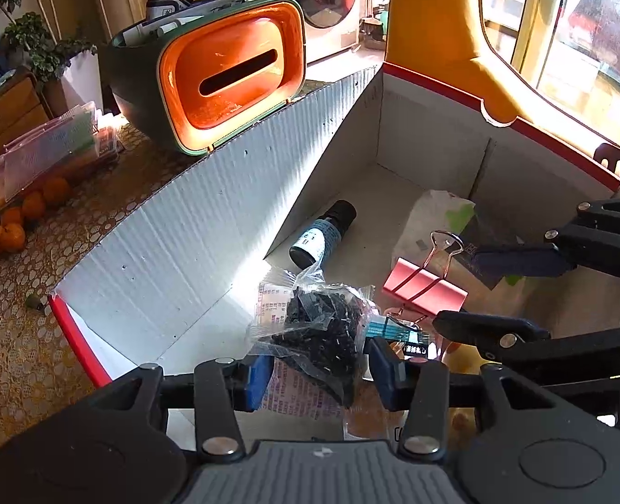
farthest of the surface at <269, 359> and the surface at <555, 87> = The surface at <555, 87>
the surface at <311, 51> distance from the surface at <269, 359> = 186.8 cm
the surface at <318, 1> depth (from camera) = 146.4 cm
